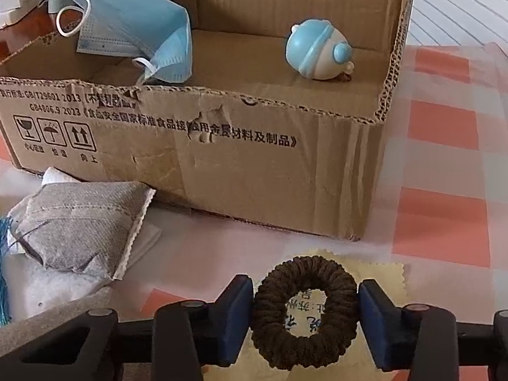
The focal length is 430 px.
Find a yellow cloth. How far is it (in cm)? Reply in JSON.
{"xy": [353, 380], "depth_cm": 16.5}
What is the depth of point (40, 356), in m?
0.066
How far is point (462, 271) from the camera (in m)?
0.214
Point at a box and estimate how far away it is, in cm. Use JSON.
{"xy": [256, 141], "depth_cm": 19.3}
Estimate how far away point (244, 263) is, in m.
0.219
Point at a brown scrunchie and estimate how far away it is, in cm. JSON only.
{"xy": [284, 349], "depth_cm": 11.5}
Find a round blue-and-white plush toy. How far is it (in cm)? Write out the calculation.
Pixel: (319, 51)
Endpoints: (285, 49), (351, 49)
Size in pixels = 351 - 285 = 66 px
True size ≈ 5.1 cm
Depth = focal length × true size / size in pixels = 430 × 5.1 / 66 = 33.2 cm
